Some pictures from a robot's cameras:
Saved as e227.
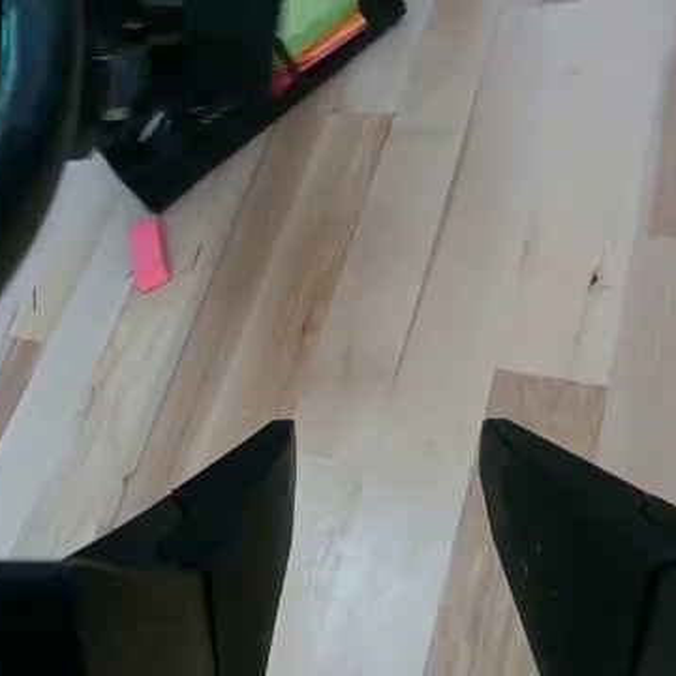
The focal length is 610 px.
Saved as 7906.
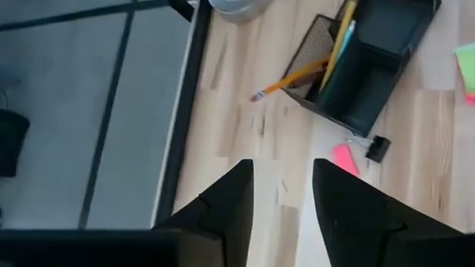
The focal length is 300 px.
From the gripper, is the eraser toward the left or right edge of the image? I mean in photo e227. left
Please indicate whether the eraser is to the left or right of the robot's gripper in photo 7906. right
